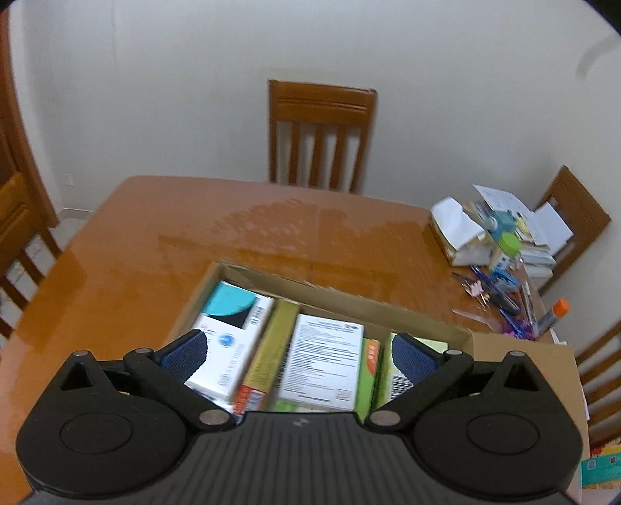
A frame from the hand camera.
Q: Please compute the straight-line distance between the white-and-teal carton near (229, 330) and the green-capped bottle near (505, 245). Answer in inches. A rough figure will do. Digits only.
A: 19
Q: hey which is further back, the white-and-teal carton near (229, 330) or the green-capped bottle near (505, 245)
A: green-capped bottle
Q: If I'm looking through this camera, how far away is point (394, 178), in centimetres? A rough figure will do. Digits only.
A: 115
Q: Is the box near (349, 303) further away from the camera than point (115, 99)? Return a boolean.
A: False
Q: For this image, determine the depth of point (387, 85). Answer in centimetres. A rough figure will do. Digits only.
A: 89
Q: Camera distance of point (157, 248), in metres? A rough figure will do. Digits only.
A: 0.46
